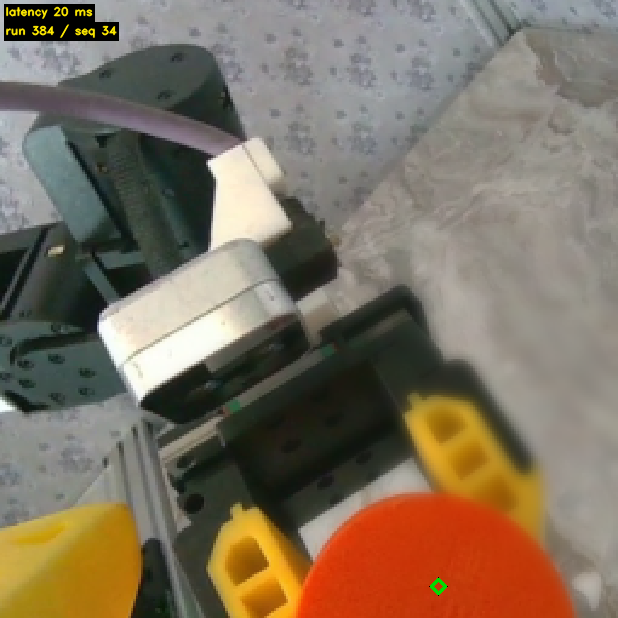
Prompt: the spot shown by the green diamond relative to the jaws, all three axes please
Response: 8 millimeters right / 20 millimeters down / 6 millimeters forward

